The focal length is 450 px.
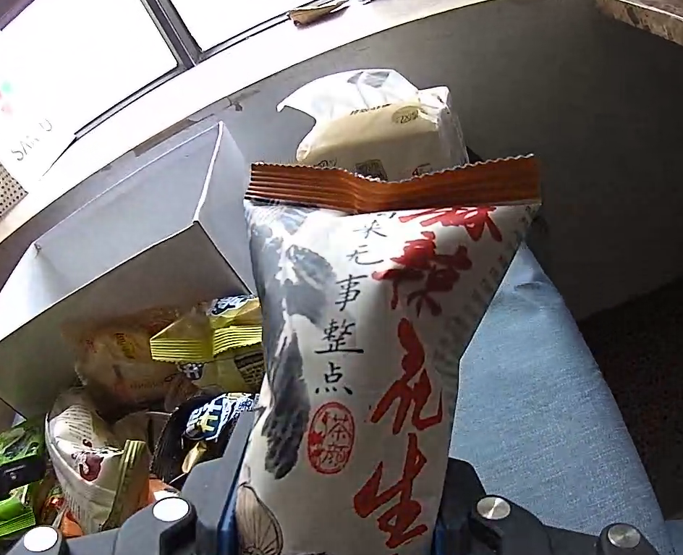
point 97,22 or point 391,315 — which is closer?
point 391,315

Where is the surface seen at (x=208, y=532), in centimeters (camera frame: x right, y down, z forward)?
(-2.4, 4.6, 6.9)

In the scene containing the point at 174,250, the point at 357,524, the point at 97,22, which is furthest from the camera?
the point at 97,22

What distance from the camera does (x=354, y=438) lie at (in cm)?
7.0

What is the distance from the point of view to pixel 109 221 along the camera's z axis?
1.506 ft

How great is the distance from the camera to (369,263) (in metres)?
0.08

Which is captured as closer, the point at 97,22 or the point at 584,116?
the point at 584,116

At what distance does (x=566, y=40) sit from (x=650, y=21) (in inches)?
5.24

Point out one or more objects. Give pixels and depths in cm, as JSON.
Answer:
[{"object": "tall white peanut bag", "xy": [372, 390], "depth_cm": 7.2}, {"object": "tissue pack", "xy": [387, 122], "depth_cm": 36.3}]

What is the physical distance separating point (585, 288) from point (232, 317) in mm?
674

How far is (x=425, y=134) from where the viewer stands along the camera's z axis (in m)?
0.35

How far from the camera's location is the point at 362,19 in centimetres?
54.5

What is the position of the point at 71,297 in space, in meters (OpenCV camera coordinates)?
(-0.198, 0.012, 0.283)

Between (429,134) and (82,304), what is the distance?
11.88 inches

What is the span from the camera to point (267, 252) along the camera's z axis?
0.09m

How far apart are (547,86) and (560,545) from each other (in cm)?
56.1

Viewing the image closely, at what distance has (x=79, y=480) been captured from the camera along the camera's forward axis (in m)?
0.21

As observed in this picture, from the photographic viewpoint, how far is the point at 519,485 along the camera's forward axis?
195mm
